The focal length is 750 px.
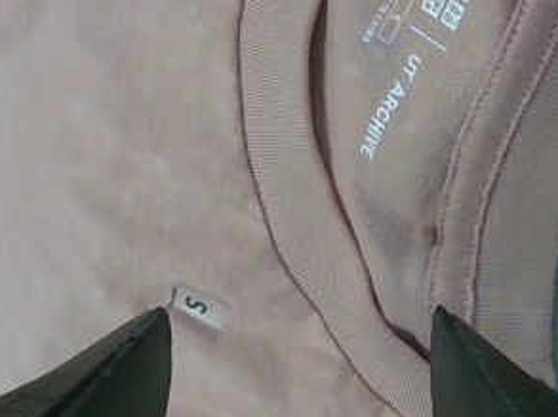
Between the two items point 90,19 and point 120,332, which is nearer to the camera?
point 120,332

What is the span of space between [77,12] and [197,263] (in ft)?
0.267

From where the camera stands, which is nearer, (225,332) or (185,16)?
(185,16)

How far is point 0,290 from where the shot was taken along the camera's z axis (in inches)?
11.73

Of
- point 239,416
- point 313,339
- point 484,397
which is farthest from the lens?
point 239,416

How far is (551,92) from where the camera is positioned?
0.472ft

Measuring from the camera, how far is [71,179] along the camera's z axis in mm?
248

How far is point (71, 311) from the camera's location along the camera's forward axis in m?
0.273

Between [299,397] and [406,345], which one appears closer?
[406,345]

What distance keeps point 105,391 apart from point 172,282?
124 millimetres

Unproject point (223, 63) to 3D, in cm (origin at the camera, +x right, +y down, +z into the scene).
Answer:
(-1.4, -3.7, 19.5)

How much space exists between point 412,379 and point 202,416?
3.58 inches

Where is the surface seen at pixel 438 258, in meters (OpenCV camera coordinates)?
(0.037, 0.011, 0.171)

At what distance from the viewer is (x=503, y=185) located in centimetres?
15.8

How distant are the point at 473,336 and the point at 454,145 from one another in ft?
0.158

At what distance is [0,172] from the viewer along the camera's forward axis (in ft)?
0.892

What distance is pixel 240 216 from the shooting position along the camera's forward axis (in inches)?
8.13

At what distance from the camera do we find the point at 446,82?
0.502 feet

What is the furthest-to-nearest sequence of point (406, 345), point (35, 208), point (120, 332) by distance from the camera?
point (35, 208) > point (406, 345) > point (120, 332)

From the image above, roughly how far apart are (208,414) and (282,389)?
3.9cm

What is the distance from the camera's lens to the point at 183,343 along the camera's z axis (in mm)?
238

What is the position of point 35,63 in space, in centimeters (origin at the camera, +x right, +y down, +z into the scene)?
(-7.7, -4.6, 24.3)

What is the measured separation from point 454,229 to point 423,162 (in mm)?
17
